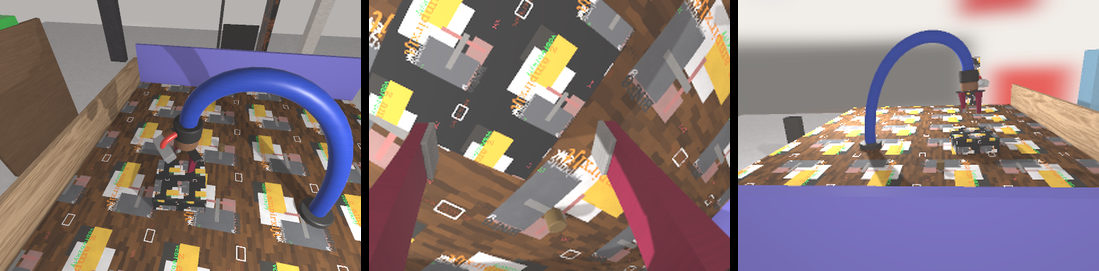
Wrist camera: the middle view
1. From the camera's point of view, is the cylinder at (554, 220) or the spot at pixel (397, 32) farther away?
The cylinder at (554, 220).
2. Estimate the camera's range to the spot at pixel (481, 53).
15.8 centimetres.
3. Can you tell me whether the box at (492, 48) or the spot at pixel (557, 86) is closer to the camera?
The box at (492, 48).
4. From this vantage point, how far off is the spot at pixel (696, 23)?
26.7 centimetres.
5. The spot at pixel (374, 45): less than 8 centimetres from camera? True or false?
False.
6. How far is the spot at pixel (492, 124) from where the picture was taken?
18.8 centimetres.
